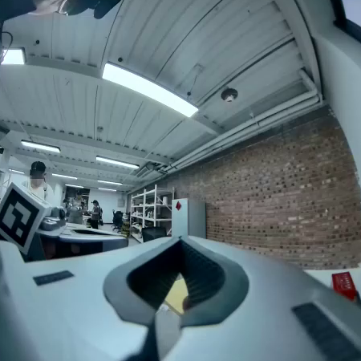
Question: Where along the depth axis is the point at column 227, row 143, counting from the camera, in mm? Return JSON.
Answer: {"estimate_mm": 2102}

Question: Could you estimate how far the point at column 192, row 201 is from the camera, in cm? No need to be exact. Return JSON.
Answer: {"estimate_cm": 230}

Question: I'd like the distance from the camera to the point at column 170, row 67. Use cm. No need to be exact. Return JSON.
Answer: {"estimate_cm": 111}

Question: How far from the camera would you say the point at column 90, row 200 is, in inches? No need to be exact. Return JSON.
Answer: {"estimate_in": 174}

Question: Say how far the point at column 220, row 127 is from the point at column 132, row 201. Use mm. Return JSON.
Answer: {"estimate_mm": 4186}

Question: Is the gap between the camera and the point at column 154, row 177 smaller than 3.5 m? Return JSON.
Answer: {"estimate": false}

